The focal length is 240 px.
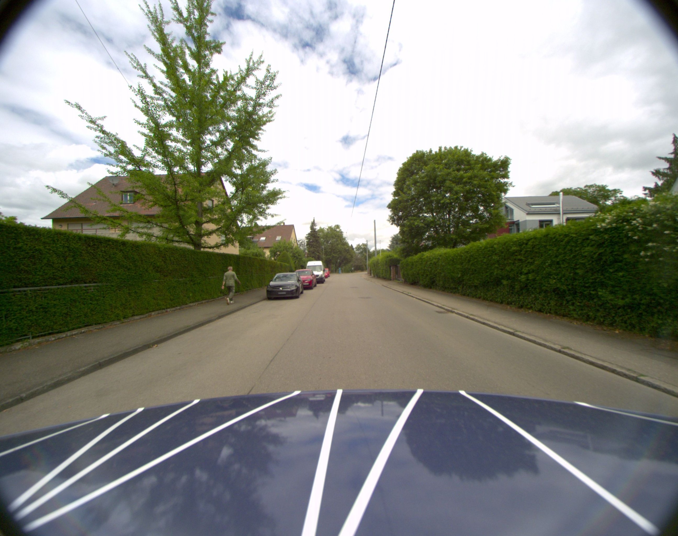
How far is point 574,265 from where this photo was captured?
553cm

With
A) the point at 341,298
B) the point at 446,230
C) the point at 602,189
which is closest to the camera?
the point at 341,298

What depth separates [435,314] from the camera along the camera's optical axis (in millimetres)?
9101

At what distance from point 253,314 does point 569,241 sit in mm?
9975

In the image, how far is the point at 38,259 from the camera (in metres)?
4.84

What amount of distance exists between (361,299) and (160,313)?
29.0 ft

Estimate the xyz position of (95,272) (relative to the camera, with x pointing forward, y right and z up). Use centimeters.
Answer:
(603, -619, -3)

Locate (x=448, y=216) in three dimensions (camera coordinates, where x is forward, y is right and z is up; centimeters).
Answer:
(2115, 962, 481)

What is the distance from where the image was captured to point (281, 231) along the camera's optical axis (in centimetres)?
5280

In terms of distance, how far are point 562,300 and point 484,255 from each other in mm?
3127

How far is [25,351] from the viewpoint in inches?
184

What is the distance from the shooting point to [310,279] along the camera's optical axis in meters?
18.4

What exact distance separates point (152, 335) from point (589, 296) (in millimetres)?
10641

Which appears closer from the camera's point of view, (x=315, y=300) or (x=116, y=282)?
(x=116, y=282)

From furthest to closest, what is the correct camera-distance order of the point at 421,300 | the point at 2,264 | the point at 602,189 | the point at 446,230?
the point at 602,189
the point at 446,230
the point at 421,300
the point at 2,264

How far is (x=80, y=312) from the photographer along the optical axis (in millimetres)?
5739

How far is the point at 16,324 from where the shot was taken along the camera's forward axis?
4.58 metres

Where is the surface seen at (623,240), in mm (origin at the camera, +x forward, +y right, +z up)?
(4508, 5369, 561)

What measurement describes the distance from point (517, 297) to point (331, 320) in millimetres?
6149

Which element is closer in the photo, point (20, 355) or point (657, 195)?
point (20, 355)

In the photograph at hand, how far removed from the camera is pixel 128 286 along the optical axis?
6968 millimetres

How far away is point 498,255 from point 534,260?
56.4 inches

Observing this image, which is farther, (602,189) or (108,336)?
(602,189)
